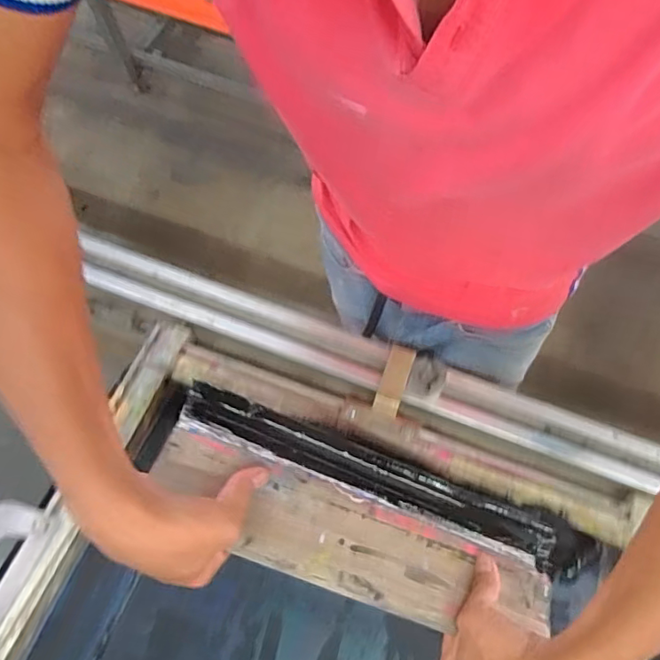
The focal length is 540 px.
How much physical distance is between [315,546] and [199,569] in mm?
88

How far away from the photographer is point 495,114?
0.252 m

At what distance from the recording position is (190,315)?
24.55 inches

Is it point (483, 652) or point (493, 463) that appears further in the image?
point (493, 463)

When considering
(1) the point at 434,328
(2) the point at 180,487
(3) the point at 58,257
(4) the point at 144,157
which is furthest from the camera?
(4) the point at 144,157

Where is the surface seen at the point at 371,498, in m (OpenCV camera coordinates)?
(0.038, 0.147, 0.457)

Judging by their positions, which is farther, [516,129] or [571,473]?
[571,473]

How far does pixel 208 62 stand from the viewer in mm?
1762

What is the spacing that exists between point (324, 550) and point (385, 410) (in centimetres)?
17.7

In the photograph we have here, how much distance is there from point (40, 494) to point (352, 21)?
602 millimetres

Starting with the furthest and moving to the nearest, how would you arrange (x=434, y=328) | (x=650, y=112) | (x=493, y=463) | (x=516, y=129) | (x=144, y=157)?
(x=144, y=157) > (x=434, y=328) > (x=493, y=463) > (x=516, y=129) > (x=650, y=112)

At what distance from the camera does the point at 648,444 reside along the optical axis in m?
0.524

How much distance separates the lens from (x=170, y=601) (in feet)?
1.700

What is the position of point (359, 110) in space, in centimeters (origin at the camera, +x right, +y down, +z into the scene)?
(1.9, -11.6, 30.3)

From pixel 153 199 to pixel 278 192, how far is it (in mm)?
350

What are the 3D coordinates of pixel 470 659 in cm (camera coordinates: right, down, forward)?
(10.8, 25.2, 38.5)

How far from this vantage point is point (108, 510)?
0.334m

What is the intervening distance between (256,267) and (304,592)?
117.9 centimetres

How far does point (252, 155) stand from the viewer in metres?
1.738

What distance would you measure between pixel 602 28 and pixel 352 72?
115 mm

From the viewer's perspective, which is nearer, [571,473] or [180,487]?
[180,487]

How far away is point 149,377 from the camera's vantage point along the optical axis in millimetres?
604

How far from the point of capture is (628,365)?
1361mm
